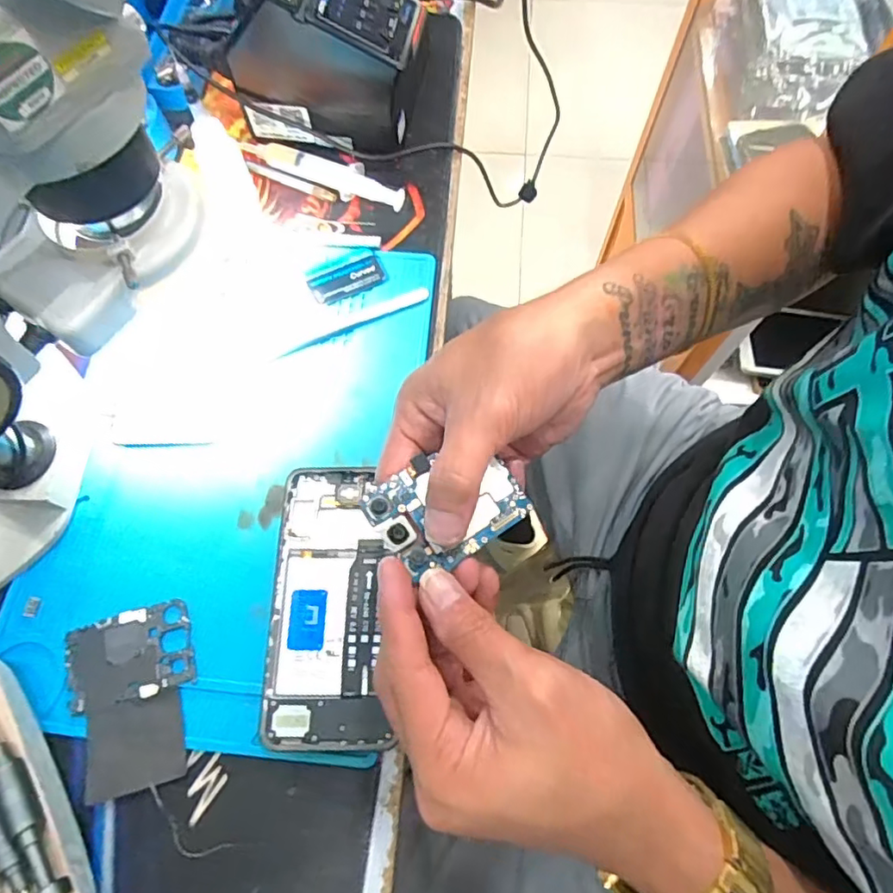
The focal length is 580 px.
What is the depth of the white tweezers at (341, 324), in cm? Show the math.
Edge pixels: (273, 356), (430, 294)
Actual size parallel to the image plane ≈ 12.0 cm
Apparent size = √((430 − 273)² + (356 − 294)²) = 169 px
Depth = focal length × actual size ÷ apparent size = 580 × 12.0 ÷ 169 = 41.2 cm
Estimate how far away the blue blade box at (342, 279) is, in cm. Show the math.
Edge pixels: (312, 293), (383, 267)
Actual size parallel to the image plane ≈ 5.6 cm
Apparent size = √((383 − 312)² + (293 − 267)²) = 76 px
Depth = focal length × actual size ÷ apparent size = 580 × 5.6 ÷ 76 = 42.7 cm
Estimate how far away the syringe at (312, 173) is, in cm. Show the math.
Edge pixels: (244, 143), (399, 212)
Actual size parallel to the image plane ≈ 13.4 cm
Apparent size = √((399 − 244)² + (212 − 143)²) = 170 px
Depth = focal length × actual size ÷ apparent size = 580 × 13.4 ÷ 170 = 45.7 cm
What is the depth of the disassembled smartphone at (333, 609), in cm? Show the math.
Edge pixels: (325, 469), (325, 752)
Actual size parallel to the image plane ≈ 16.5 cm
Apparent size = 752 − 469 = 283 px
Depth = focal length × actual size ÷ apparent size = 580 × 16.5 ÷ 283 = 33.8 cm
